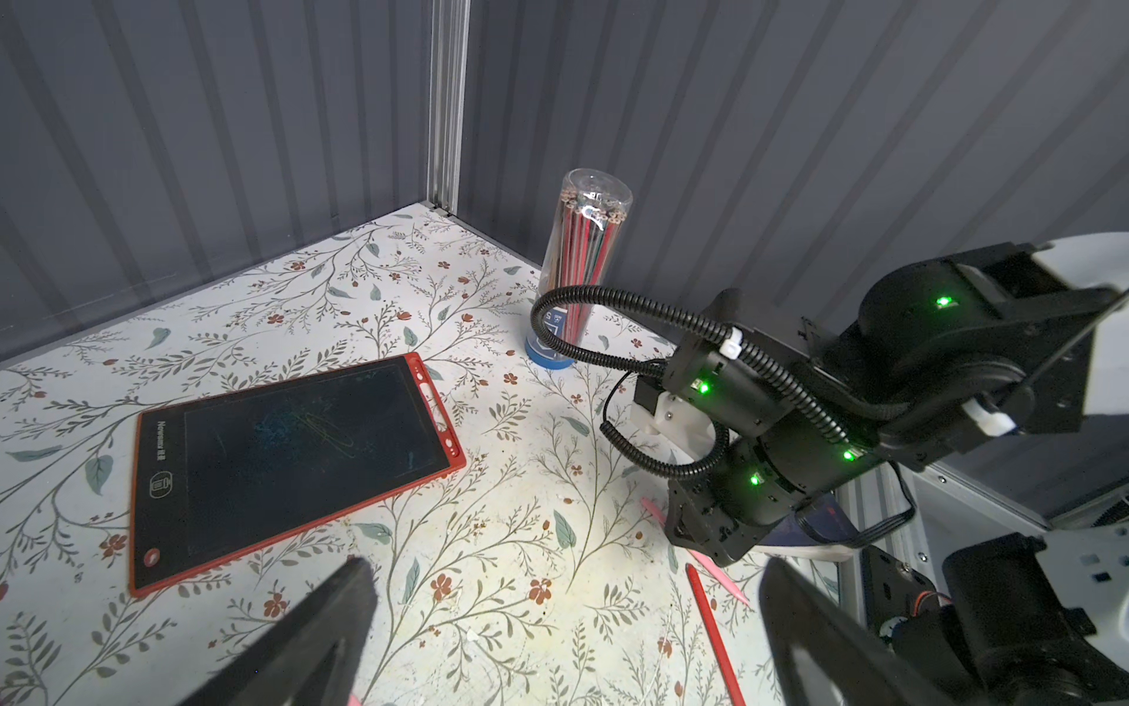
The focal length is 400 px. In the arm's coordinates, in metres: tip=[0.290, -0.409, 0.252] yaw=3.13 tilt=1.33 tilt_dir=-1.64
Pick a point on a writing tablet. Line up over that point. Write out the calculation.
Writing tablet: pixel (260, 462)
Spot straight below the gripper: below the image
Offset right in the image ≈ -0.199 m
Offset up in the image ≈ 0.148 m
Image right, in the arm's axes = (cos(yaw), sin(yaw)) = (cos(3.13), sin(3.13)) = (-1.000, 0.012)
Image up, in the arm's axes = (-sin(yaw), cos(yaw)) = (-0.012, -1.000)
Move = offset right · image right + offset up · image up = -0.199 · (-1.000, 0.012) + 0.148 · (-0.012, -1.000) = (0.197, -0.150) m
Goal = tip + move = (0.290, -0.409) + (0.197, -0.150) = (0.487, -0.559) m
Length of the move = √(0.197² + (-0.150)²) = 0.248 m
Lined up before the move (within 0.02 m)? 0.248 ≥ 0.02, so no
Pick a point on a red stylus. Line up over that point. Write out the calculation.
Red stylus: pixel (691, 572)
Spot straight below the gripper: below the image
Offset right in the image ≈ 0.170 m
Offset up in the image ≈ 0.105 m
Image right, in the arm's axes = (cos(yaw), sin(yaw)) = (cos(3.13), sin(3.13)) = (-1.000, 0.012)
Image up, in the arm's axes = (-sin(yaw), cos(yaw)) = (-0.012, -1.000)
Move = offset right · image right + offset up · image up = 0.170 · (-1.000, 0.012) + 0.105 · (-0.012, -1.000) = (-0.171, -0.103) m
Goal = tip + move = (0.290, -0.409) + (-0.171, -0.103) = (0.119, -0.512) m
Length of the move = √((-0.171)² + (-0.103)²) = 0.200 m
Lined up before the move (within 0.02 m)? 0.200 ≥ 0.02, so no
